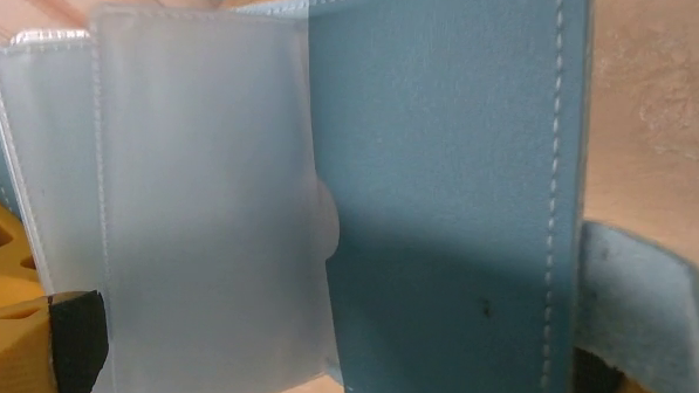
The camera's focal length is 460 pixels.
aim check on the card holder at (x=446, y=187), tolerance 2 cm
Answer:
No.
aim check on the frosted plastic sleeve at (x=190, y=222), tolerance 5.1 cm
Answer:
Yes.
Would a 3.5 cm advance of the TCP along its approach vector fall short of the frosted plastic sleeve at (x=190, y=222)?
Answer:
No.
